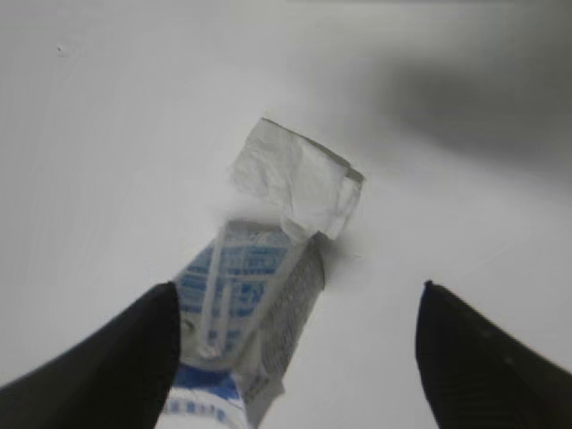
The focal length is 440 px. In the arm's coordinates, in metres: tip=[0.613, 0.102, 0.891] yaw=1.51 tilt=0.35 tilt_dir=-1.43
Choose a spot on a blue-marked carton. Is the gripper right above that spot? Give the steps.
Blue-marked carton: pixel (249, 303)
Spot straight below the gripper: (376, 171)
Offset right in the picture ≈ -0.043 m
Offset up in the picture ≈ -0.049 m
Picture right, in the arm's axes = (cos(yaw), sin(yaw)) = (cos(1.51), sin(1.51)) = (0.061, 0.998)
Picture up, in the arm's axes = (-sin(yaw), cos(yaw)) = (-0.998, 0.061)
Move = offset right × picture right + offset up × picture up = -0.043 × (0.061, 0.998) + (-0.049) × (-0.998, 0.061) = (0.046, -0.046) m
Goal = tip + move = (0.613, 0.102) + (0.046, -0.046) = (0.659, 0.056) m
Distance to move = √(0.046² + (-0.046)²) = 0.065 m
Lined up (within 0.02 m)? 0.065 ≥ 0.02, so no
